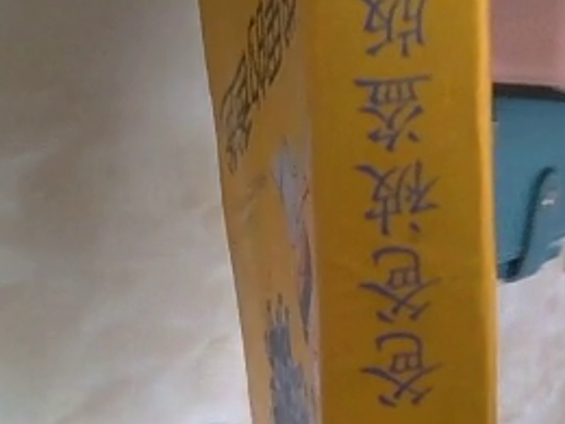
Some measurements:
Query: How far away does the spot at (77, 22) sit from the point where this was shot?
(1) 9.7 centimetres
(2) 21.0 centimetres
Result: 2
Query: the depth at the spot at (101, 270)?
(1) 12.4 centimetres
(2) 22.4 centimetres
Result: 2
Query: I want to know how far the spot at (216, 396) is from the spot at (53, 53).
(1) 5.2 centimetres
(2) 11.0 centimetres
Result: 2
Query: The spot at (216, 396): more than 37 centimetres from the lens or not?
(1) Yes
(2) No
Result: 2
